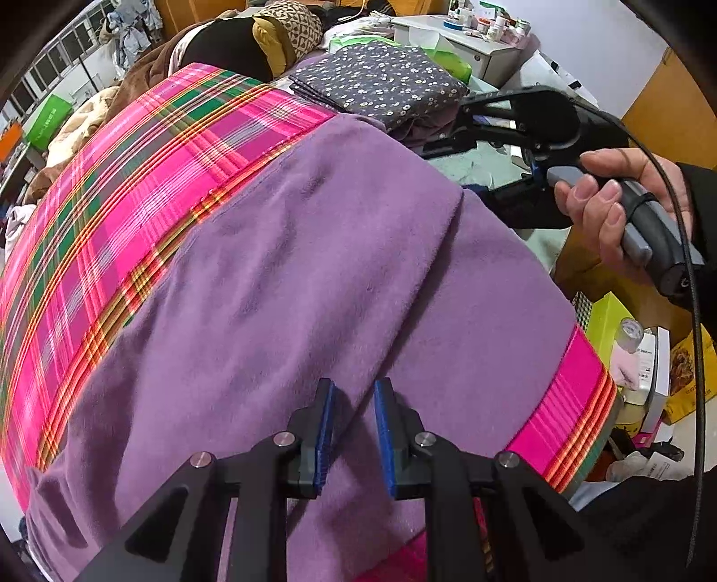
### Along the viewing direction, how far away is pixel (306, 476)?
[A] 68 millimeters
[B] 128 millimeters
[A] 68 millimeters

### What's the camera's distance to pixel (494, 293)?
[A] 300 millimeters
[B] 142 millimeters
[B] 142 millimeters

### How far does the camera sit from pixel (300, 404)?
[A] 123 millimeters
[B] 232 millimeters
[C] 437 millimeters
[A] 123 millimeters

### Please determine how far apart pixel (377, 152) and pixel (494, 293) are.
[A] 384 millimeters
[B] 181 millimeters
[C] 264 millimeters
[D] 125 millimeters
[D] 125 millimeters

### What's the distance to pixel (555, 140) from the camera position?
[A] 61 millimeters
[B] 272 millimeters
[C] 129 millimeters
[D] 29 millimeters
[C] 129 millimeters

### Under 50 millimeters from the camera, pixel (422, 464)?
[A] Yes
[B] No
[B] No

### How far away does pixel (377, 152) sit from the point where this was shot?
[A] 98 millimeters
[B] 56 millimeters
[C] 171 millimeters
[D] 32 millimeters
[C] 171 millimeters

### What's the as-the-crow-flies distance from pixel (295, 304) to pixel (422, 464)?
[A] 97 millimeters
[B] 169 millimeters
[A] 97 millimeters

